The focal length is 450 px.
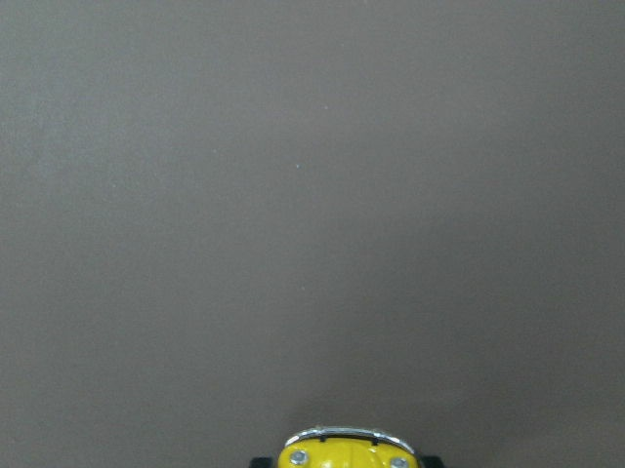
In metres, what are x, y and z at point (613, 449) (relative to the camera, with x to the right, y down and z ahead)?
(0.107, 0.076, 0.159)

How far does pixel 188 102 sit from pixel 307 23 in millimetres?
63

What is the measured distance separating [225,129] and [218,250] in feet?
0.171

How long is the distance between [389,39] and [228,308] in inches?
5.26

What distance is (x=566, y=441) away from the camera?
16.1cm

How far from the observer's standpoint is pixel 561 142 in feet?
0.605

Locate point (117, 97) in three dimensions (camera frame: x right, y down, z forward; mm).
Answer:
(-84, -60, 196)

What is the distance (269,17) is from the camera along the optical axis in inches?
7.97

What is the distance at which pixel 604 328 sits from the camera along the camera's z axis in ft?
0.553

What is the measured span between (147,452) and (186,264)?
0.070 meters

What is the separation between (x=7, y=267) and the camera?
181mm

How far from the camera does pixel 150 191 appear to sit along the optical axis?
186 millimetres

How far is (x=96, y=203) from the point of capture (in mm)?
186

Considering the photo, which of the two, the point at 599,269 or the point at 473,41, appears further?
the point at 473,41

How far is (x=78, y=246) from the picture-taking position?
0.598ft

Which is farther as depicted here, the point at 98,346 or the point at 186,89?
the point at 186,89

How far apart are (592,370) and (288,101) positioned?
0.517 ft

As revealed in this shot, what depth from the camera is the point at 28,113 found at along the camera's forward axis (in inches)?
7.73

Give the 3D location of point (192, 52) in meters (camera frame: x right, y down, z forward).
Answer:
(-0.053, -0.081, 0.200)

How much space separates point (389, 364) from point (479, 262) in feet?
0.172
